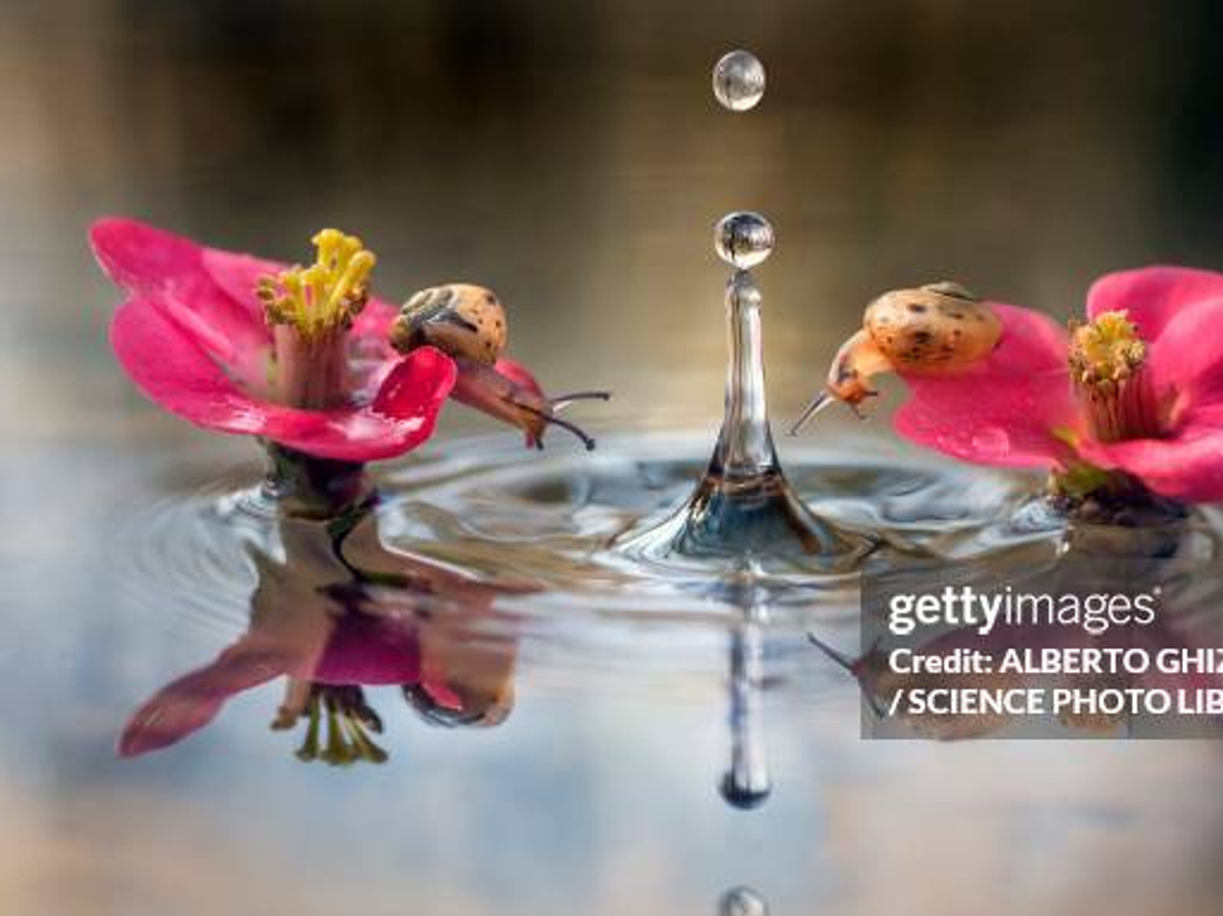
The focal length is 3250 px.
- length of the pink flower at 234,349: 3.7 centimeters
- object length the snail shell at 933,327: 1.1 centimeters
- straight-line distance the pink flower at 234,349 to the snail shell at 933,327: 5.7 centimeters
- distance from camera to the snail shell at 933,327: 25.9 centimeters
